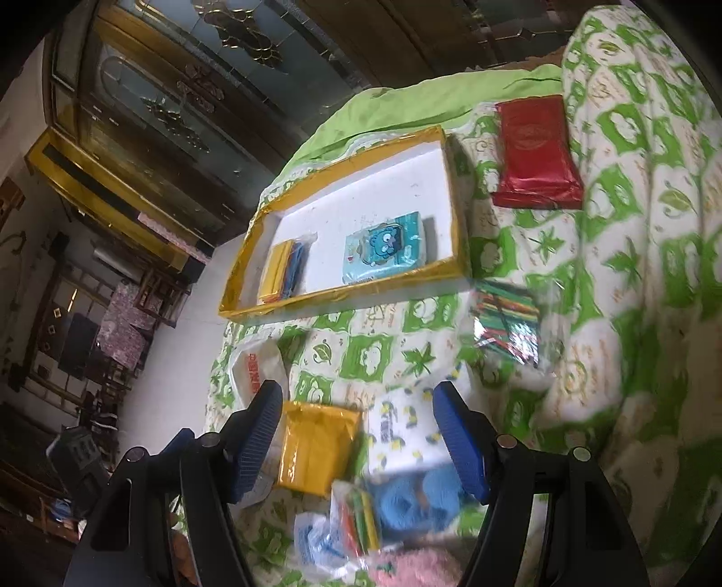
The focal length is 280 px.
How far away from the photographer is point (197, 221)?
214.8 cm

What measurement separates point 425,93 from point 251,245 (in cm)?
34.1

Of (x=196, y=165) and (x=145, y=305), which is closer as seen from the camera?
(x=196, y=165)

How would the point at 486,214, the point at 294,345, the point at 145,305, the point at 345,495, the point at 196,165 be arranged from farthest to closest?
the point at 145,305 → the point at 196,165 → the point at 294,345 → the point at 486,214 → the point at 345,495

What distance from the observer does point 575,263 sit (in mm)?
133

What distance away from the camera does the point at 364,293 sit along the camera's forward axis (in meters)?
0.21

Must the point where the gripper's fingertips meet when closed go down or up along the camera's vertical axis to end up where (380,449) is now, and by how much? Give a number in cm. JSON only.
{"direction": "down", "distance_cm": 4.6}

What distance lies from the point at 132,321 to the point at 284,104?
10.311 ft

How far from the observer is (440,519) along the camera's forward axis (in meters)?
0.11

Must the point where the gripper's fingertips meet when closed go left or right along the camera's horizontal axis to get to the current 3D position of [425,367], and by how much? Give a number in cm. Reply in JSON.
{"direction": "right", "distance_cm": 4.6}

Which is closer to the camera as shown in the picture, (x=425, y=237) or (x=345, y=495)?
(x=345, y=495)

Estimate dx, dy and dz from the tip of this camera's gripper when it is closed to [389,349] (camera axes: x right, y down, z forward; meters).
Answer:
(0.024, -0.008, 0.080)

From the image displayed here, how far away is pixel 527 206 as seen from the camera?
0.579 ft

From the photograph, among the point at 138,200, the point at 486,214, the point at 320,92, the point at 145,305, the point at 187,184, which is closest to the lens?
the point at 486,214

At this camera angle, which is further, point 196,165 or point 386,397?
point 196,165

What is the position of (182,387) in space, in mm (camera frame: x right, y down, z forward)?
(-1252, 547, 1664)

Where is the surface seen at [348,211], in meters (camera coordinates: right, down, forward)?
(-0.010, -0.119, 0.314)

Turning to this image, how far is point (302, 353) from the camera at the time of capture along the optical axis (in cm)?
26.0

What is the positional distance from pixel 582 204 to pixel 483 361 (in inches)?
5.39

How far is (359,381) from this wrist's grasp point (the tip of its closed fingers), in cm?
8.7

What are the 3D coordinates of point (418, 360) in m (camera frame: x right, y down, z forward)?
(0.043, 0.034, 0.191)

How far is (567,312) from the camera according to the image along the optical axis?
12.8 cm

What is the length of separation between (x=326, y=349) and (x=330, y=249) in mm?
122

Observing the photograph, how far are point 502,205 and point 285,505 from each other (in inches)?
12.35

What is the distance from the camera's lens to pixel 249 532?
0.20 metres

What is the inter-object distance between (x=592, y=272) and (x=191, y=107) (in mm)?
1668

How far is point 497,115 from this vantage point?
0.705 feet
